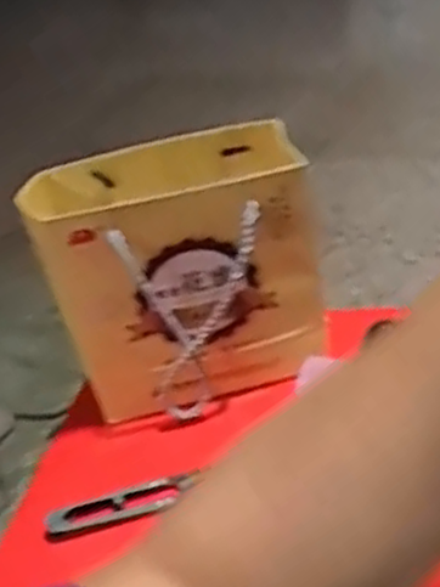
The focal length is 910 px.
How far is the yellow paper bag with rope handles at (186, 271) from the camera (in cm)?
58.6
